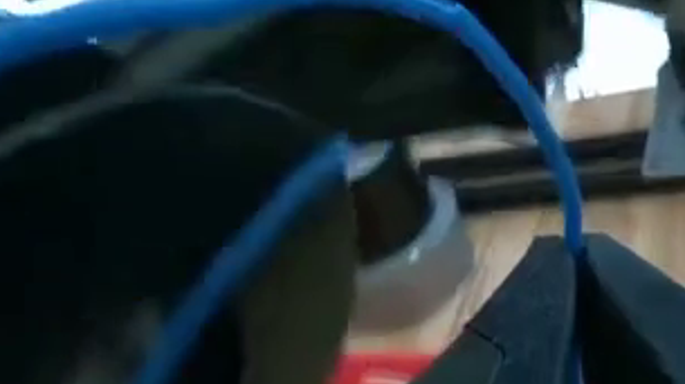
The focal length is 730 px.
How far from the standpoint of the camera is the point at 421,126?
0.142m

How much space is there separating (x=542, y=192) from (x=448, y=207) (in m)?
0.091

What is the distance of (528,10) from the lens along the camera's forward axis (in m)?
0.139

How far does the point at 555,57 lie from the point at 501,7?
0.016 metres

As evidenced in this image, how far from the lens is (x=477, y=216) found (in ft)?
2.025

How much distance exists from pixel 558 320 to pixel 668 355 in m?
0.013

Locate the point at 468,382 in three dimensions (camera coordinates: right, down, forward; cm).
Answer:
(1.1, 1.7, 6.3)

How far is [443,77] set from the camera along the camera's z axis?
140 millimetres

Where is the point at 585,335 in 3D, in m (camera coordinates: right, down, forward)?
(0.030, 0.018, 0.088)

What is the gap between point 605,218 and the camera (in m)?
0.537

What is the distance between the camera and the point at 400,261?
20.92 inches

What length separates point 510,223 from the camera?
0.587 metres

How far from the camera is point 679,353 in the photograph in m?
0.064

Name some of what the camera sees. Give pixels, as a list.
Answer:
- blue cord (571,212)
